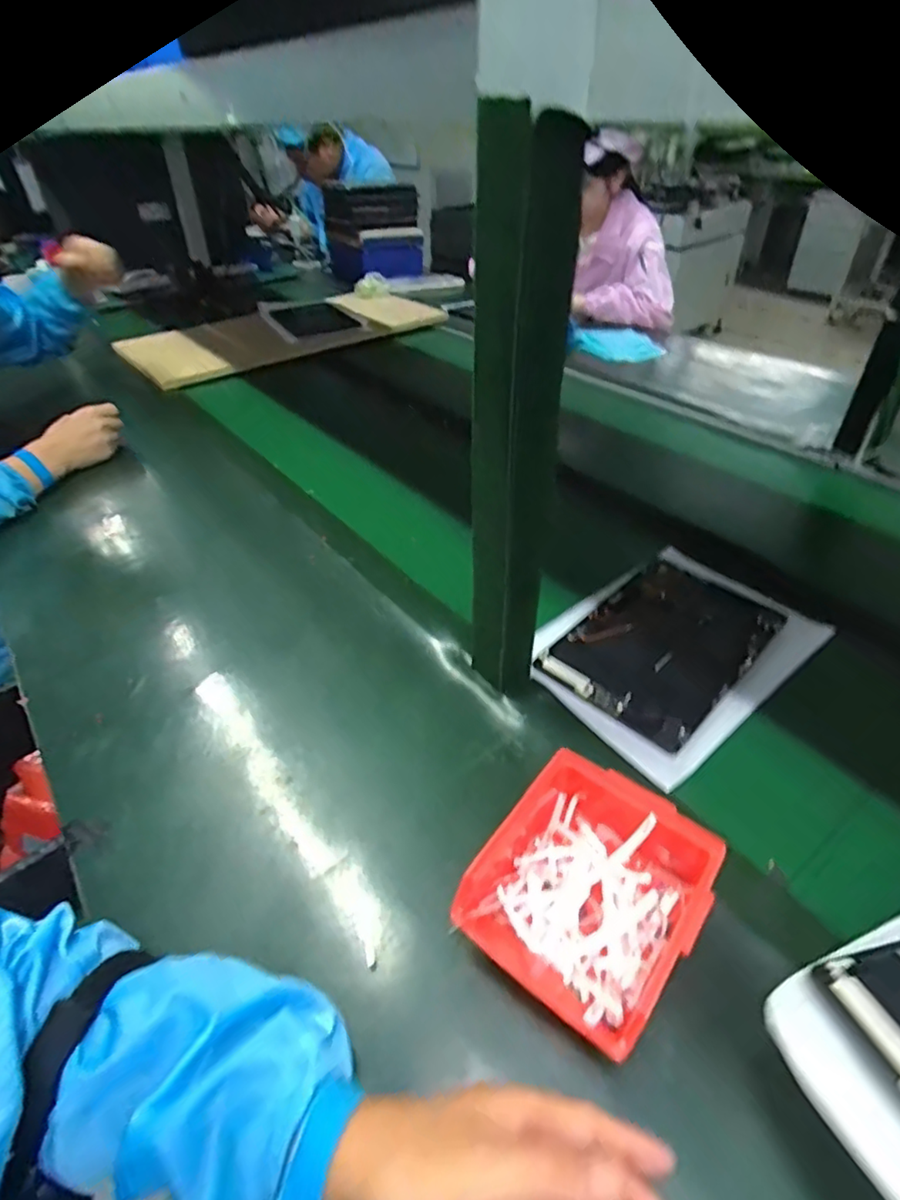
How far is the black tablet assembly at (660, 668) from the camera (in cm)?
60.1
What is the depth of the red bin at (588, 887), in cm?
38.5
